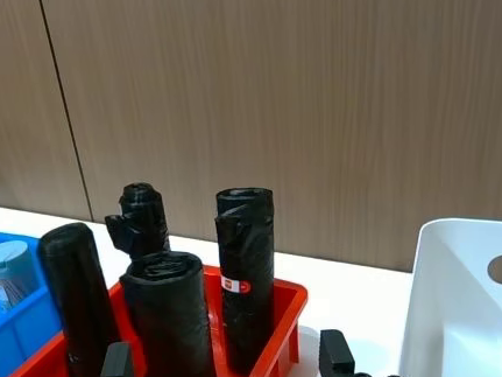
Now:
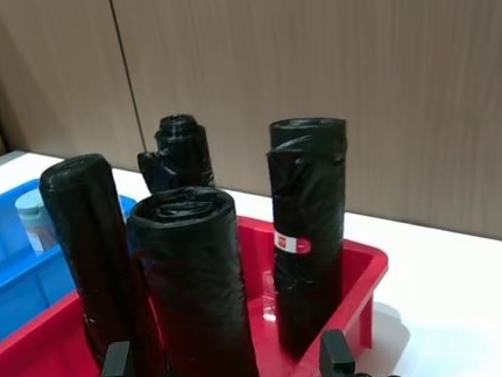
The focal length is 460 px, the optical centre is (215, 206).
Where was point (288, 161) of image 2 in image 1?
[231, 224]
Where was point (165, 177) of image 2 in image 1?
[130, 236]
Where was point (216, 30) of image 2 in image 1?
[155, 101]
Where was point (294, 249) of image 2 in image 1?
[237, 289]
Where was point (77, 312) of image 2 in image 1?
[61, 353]
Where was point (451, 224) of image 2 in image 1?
[352, 258]
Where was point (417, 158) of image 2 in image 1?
[324, 207]
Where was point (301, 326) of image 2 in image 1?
[245, 349]
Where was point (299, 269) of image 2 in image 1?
[242, 304]
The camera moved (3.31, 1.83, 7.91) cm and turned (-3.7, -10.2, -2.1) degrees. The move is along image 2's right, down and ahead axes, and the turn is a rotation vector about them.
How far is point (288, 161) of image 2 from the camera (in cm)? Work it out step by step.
Same point in image 1: (231, 224)
Lens distortion: small
Corrected for the turn = (231, 224) rotated by (3.7, 10.2, 2.1) degrees = (314, 196)
Disparity in y = 196 - 161 = 35 px
Pixels from centre = 196 - 206 = -10 px
Depth = (focal length × move down - pixels from centre × move ahead) / disparity = (460 × 1.83 - (-10) × 7.91) / 35 = (841.8 - (-79.1)) / 35 = 920.9 / 35 = 26.3 cm
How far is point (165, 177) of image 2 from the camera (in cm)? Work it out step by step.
Same point in image 1: (130, 236)
Lens distortion: small
Corrected for the turn = (130, 236) rotated by (3.7, 10.2, 2.1) degrees = (212, 204)
Disparity in x = 212 - 165 = 47 px
Pixels from centre = 212 - 215 = -3 px
Depth = (focal length × move right - pixels from centre × move ahead) / disparity = (460 × 3.31 - (-3) × 7.91) / 47 = (1522.6 - (-23.73)) / 47 = 1546.33 / 47 = 32.9 cm
